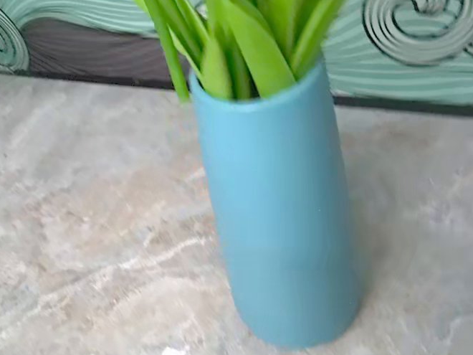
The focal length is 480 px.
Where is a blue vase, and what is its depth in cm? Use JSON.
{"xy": [268, 143], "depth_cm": 25.6}
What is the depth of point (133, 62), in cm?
72.0
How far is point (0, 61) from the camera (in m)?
0.88
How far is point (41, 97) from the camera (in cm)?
75.6
